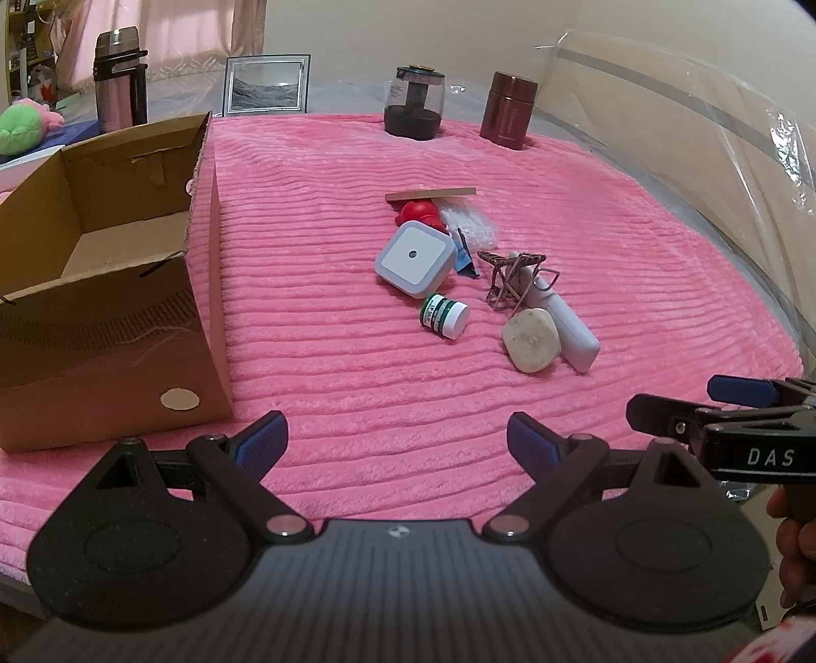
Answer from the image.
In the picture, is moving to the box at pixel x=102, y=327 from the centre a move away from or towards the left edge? Towards
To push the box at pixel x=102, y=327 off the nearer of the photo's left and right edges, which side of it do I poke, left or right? Right
